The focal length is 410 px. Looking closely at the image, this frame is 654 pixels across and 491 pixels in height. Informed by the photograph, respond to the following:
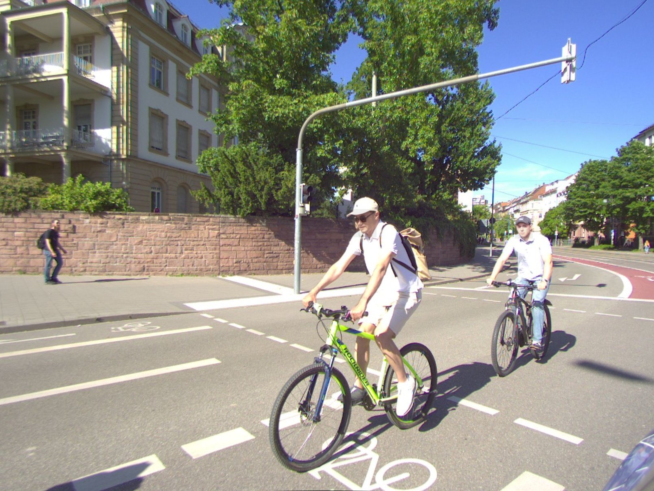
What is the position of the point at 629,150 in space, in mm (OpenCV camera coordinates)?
(43722, -13206, 58537)

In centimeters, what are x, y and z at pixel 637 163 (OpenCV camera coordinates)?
(4272, -1095, 5580)

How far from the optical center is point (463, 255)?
86.4ft

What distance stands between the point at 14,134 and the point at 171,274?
902 inches

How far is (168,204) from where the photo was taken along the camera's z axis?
3033 cm

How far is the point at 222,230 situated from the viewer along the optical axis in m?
15.9

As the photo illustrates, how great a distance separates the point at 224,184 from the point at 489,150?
25283 mm

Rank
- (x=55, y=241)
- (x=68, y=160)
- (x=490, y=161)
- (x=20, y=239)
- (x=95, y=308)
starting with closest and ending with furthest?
1. (x=95, y=308)
2. (x=55, y=241)
3. (x=20, y=239)
4. (x=68, y=160)
5. (x=490, y=161)

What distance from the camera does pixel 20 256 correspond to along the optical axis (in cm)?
1428

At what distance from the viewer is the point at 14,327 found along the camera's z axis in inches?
278

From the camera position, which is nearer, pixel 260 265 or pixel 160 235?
pixel 160 235

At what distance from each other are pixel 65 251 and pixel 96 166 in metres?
17.0

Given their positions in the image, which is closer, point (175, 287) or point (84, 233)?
point (175, 287)

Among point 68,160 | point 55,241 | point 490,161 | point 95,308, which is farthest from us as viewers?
point 490,161

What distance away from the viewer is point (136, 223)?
14.9 metres

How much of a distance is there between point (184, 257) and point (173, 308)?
6.73 metres

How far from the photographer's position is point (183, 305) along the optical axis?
9.49 metres

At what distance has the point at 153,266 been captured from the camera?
1513cm

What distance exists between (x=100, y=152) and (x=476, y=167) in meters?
27.2

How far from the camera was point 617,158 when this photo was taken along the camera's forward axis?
6006cm

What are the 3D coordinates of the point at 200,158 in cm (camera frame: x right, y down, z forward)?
(-536, -352, 1709)

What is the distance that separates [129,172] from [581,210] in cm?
7284
